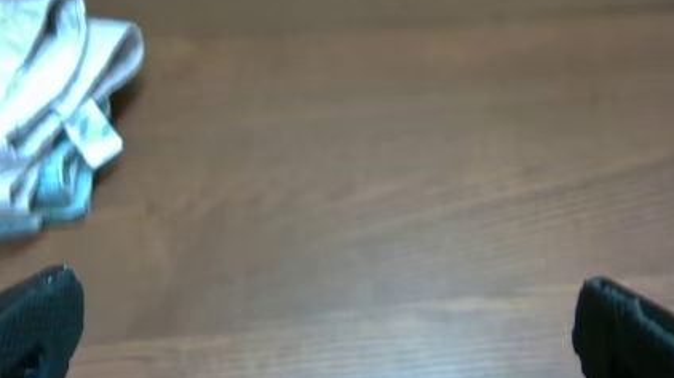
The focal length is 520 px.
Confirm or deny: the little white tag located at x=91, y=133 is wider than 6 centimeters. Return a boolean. False
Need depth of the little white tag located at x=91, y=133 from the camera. 446 millimeters
